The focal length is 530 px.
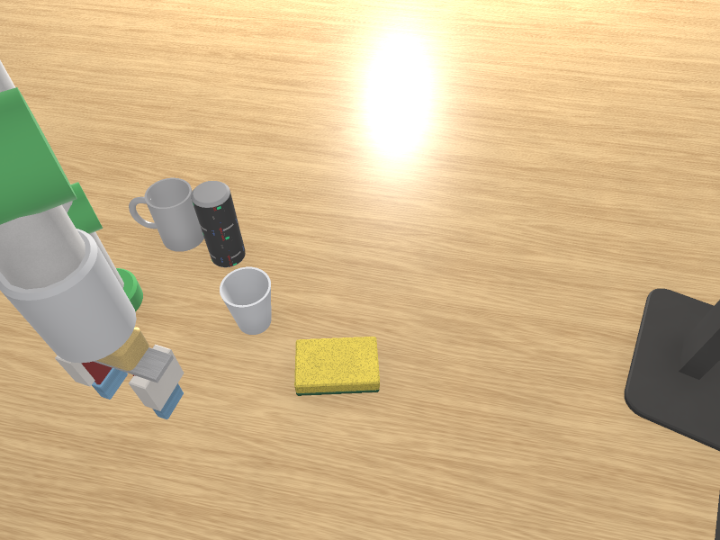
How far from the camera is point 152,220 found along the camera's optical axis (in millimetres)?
872

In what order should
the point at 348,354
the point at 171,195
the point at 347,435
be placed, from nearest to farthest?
the point at 347,435, the point at 348,354, the point at 171,195

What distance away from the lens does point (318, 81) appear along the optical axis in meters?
1.141

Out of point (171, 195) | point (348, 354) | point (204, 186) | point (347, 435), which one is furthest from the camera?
point (171, 195)

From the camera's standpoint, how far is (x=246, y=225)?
86.6 centimetres

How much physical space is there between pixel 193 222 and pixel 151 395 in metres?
0.451

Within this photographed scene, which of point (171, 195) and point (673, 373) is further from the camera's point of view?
point (171, 195)

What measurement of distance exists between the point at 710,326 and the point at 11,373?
885 mm

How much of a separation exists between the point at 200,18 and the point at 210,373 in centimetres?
101.5

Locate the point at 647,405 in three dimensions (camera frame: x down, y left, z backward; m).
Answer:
(0.168, -0.356, -0.654)

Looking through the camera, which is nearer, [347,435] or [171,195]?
[347,435]

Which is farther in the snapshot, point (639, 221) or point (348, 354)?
point (639, 221)

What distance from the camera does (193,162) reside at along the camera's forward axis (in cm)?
96.8

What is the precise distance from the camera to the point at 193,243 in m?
0.826

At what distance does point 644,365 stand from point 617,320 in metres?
0.078

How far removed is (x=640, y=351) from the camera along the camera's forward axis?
0.703 metres

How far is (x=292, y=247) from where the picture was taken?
0.835m

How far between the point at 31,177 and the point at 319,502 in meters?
0.468

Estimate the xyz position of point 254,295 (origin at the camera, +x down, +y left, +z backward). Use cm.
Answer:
(3.6, 14.8, -73.9)

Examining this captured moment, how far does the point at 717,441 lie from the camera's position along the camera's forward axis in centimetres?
62.5

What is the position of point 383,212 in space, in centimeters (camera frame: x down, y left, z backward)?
(-9.6, -4.0, -88.4)

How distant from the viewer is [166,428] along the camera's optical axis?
0.645 meters

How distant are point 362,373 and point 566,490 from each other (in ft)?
0.880
